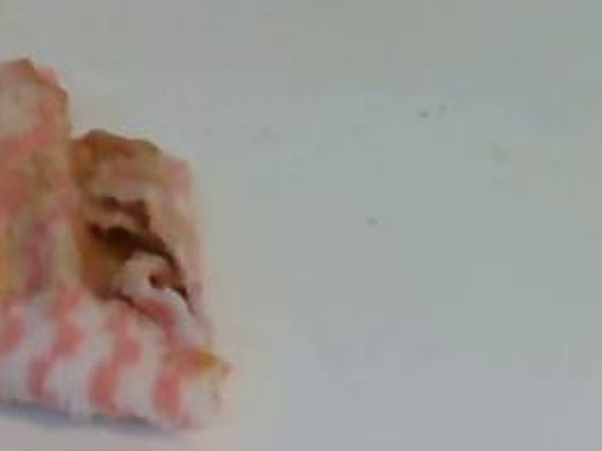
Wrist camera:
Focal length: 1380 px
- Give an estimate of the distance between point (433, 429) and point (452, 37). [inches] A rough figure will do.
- 7 inches
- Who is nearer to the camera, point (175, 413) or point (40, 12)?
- point (175, 413)
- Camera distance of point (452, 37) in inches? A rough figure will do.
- 19 inches
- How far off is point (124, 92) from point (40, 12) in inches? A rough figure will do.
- 2 inches
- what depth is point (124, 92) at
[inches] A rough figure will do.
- 18 inches
